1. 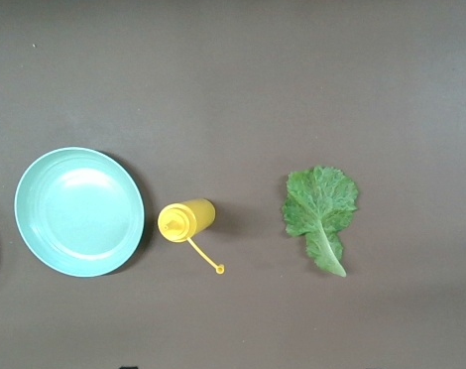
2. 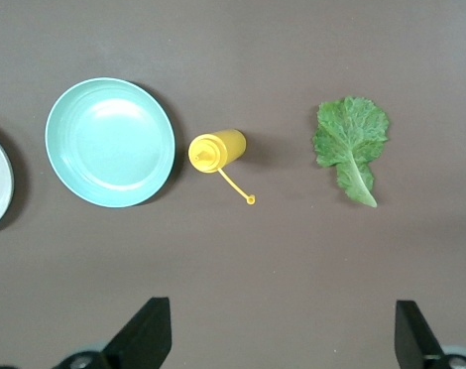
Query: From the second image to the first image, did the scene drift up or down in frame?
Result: down
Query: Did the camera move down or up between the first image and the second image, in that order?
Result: down
